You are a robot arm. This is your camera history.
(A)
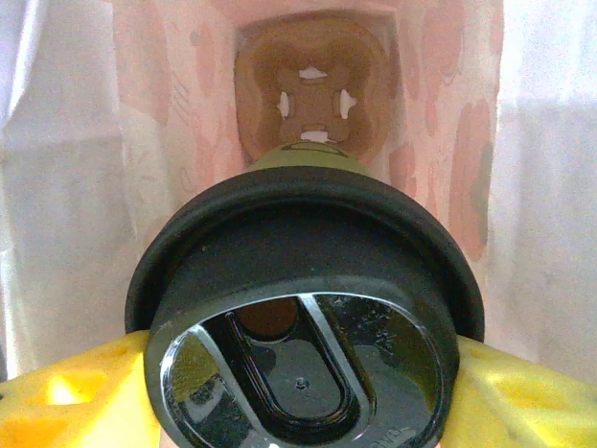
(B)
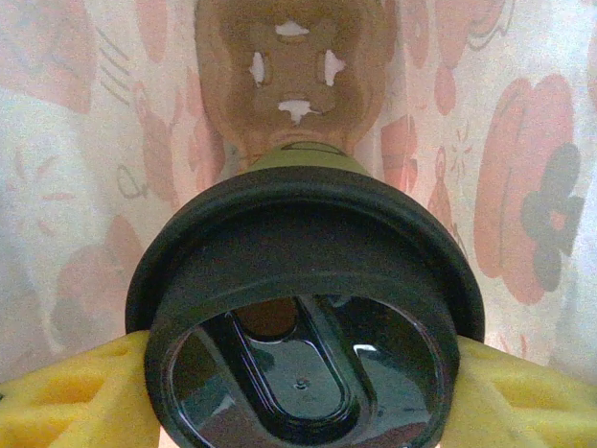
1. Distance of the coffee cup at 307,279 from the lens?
around 0.065 m
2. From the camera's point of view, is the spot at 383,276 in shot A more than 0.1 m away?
no
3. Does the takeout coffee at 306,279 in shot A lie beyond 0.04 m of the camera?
yes
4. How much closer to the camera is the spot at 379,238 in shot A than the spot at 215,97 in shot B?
0.131 m
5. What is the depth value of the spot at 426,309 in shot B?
around 0.070 m
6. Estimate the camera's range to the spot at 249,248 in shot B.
around 0.073 m
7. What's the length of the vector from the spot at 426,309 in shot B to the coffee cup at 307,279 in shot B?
around 0.024 m
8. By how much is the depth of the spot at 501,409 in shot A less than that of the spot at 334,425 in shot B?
0.021 m
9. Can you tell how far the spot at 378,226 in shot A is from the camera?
around 0.085 m
